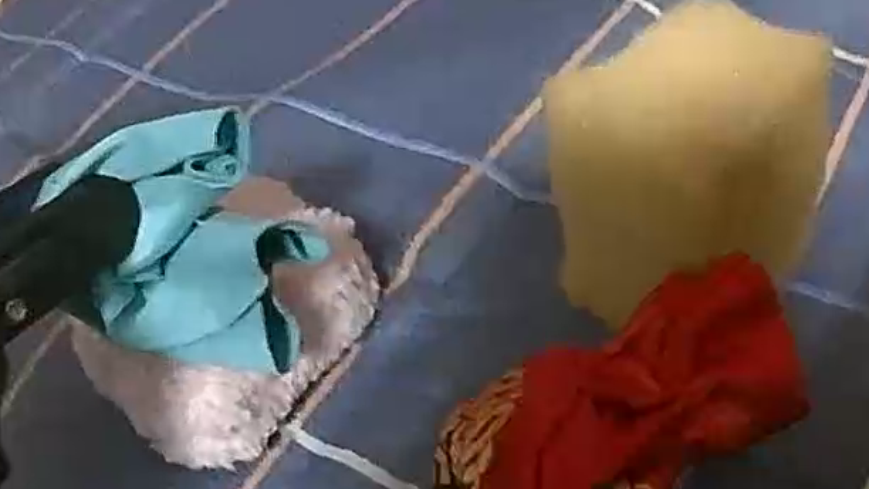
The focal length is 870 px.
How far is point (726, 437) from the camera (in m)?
0.143
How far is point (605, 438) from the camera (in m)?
0.127
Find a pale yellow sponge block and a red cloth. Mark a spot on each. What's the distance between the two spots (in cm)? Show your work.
Pale yellow sponge block: pixel (685, 149), depth: about 15.4 cm
Red cloth: pixel (700, 374), depth: about 14.4 cm
Gap across the image: about 3.9 cm
Depth gap = 15.4 - 14.4 = 1.0 cm
Straight-line distance = sqrt(gap across the image^2 + depth gap^2) = sqrt(3.9^2 + 1.0^2) = 4.0 cm
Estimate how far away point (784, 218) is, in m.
0.171
